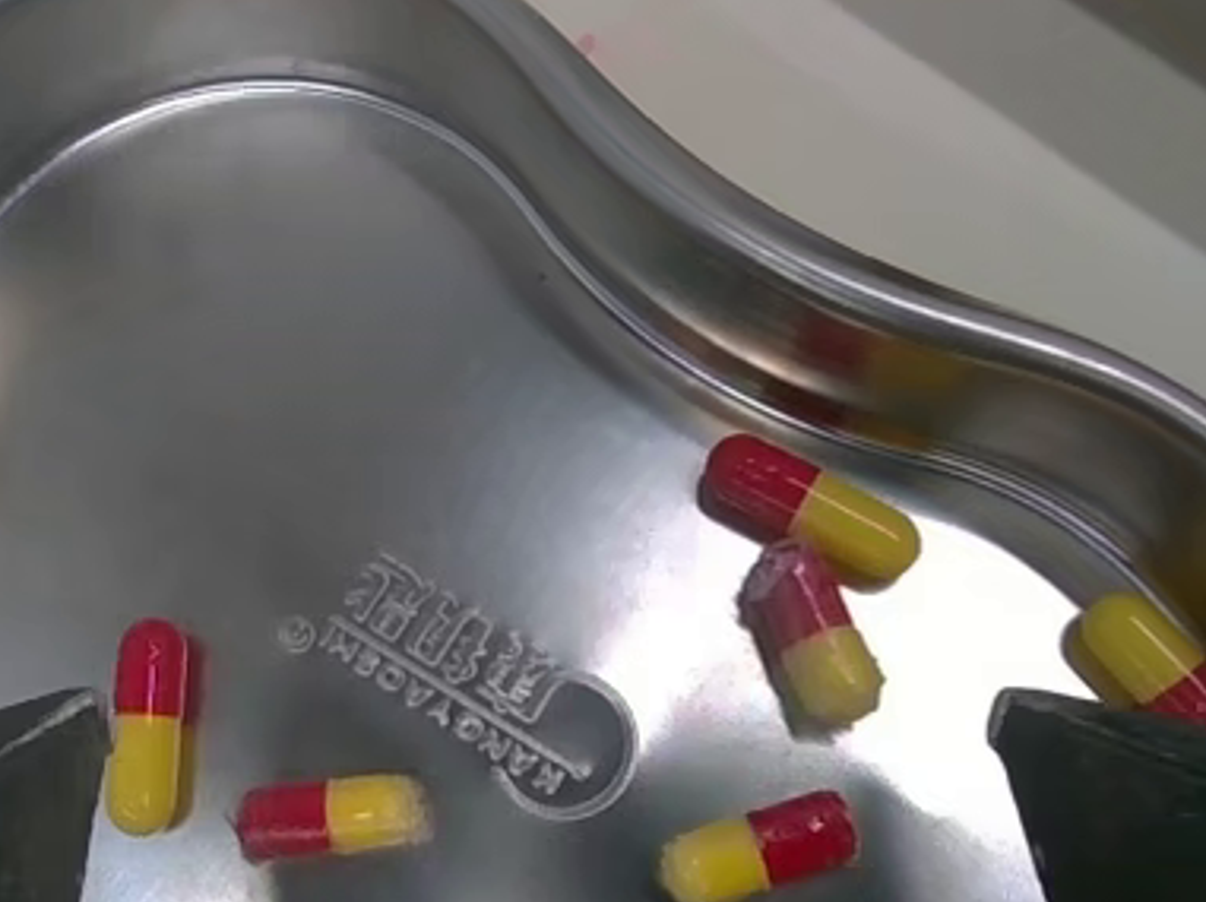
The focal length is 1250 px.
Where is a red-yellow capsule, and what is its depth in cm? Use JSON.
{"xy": [796, 609], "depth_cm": 12.2}
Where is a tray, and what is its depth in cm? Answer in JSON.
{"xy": [238, 286], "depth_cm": 14.5}
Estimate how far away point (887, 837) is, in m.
0.121
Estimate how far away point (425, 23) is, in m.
0.134
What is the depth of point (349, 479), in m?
0.139
